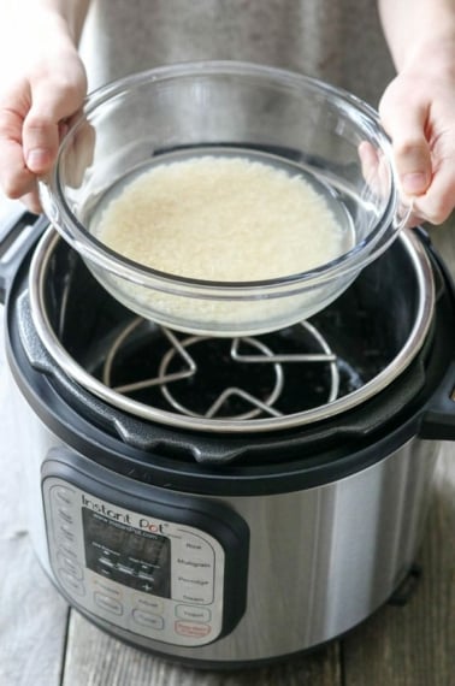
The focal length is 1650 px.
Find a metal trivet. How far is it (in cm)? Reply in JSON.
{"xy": [235, 356], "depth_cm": 108.9}
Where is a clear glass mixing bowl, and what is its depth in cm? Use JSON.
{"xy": [224, 130], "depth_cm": 108.6}
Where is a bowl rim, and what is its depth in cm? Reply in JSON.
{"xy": [199, 284], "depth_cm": 88.2}
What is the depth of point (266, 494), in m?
0.901
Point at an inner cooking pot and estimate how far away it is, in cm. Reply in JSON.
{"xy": [303, 392], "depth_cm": 107.9}
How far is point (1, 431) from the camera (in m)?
1.163
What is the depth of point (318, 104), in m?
1.042
